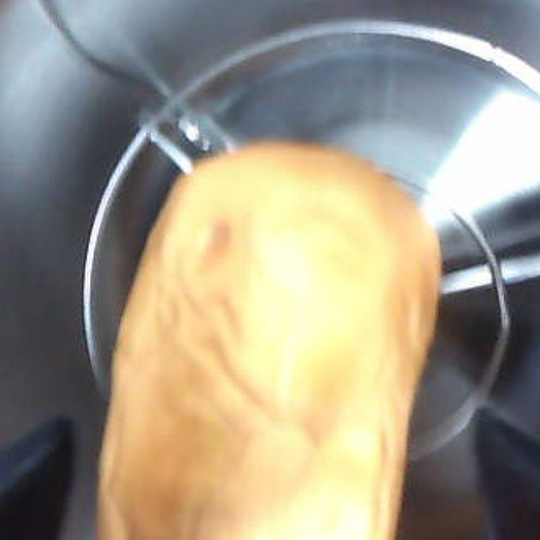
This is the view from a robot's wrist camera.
measured fingertip distance to the potato at (279, 322) ... 4 cm
